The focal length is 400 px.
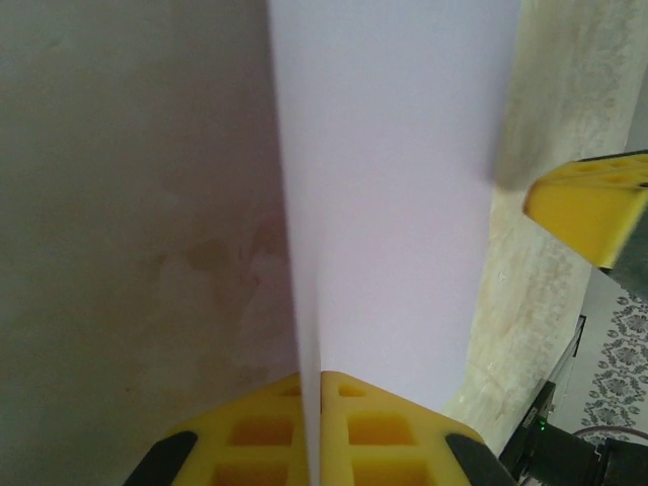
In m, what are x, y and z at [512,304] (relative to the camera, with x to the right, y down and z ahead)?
(0.137, 0.041, 0.278)

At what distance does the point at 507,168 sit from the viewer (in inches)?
8.06

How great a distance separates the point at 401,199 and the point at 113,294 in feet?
0.314

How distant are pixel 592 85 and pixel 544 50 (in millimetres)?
139

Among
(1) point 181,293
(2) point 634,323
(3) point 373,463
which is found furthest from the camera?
(2) point 634,323

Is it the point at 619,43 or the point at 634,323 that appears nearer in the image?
the point at 619,43

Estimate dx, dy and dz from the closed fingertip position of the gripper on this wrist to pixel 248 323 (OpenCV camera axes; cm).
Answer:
(-1.7, -1.6, 0.1)

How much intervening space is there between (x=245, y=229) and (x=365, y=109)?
0.050 metres

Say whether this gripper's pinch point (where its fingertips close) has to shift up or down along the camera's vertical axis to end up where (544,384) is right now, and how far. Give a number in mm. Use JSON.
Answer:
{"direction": "down", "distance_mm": 140}

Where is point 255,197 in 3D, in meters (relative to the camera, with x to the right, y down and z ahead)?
(-0.014, -0.011, 0.088)

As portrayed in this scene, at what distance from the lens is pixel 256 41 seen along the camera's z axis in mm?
78

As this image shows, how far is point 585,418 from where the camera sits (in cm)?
69.6

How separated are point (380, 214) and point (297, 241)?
38mm

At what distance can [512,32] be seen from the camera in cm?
16.9

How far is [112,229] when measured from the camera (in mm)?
67

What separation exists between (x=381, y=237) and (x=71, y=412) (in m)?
0.096

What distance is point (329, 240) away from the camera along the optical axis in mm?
112

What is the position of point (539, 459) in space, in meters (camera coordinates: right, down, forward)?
(0.239, 0.229, 0.425)

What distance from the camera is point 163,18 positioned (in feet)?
0.212

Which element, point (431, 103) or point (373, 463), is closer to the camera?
point (373, 463)

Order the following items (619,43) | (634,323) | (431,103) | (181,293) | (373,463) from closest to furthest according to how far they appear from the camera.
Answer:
(373,463) < (181,293) < (431,103) < (619,43) < (634,323)

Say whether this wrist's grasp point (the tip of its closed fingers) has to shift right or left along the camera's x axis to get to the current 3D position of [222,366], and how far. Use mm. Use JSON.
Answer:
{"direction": "left", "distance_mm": 23}

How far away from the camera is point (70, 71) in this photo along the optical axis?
57 millimetres

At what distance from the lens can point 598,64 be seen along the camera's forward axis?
30.0cm

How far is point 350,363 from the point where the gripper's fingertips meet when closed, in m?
0.045

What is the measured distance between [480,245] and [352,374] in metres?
0.105

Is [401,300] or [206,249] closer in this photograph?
[206,249]
